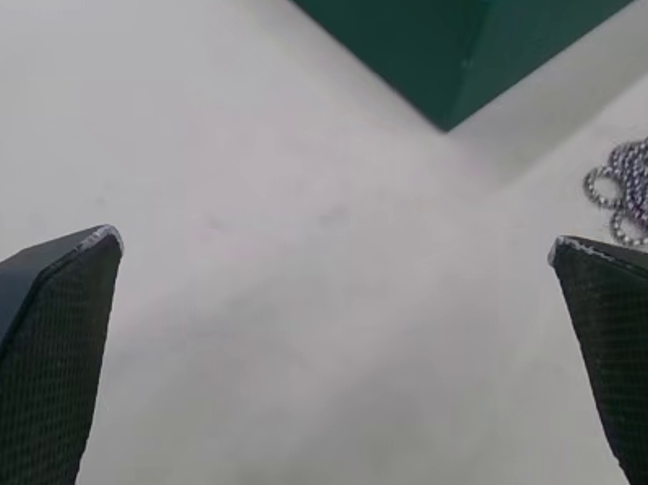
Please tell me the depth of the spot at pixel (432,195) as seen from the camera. about 19.9 centimeters
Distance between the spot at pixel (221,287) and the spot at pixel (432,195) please about 7.1 centimeters
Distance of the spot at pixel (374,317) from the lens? about 17.9 centimeters
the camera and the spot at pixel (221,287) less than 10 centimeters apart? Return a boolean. false
